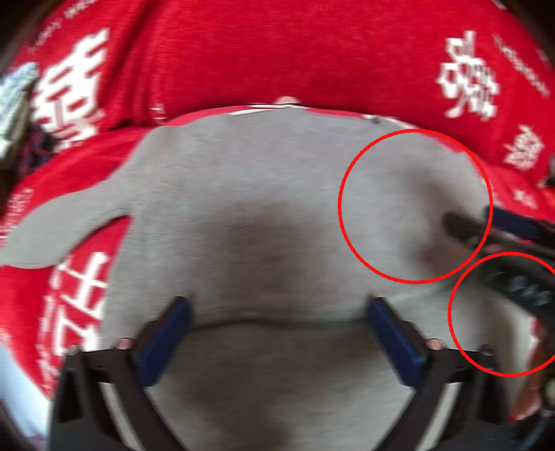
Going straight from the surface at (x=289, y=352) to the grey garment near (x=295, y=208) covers 10 centimetres.
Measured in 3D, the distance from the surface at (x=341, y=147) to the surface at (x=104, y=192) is 27 centimetres.
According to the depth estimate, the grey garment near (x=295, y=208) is 16 centimetres from the camera.
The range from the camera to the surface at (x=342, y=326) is 11 centimetres.
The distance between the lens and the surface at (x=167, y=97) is 28 centimetres.
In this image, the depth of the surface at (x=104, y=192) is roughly 18 centimetres.
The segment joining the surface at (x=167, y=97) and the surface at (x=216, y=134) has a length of 19 centimetres.
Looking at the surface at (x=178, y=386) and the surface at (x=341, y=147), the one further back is the surface at (x=341, y=147).
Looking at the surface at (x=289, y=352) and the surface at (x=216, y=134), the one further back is the surface at (x=216, y=134).
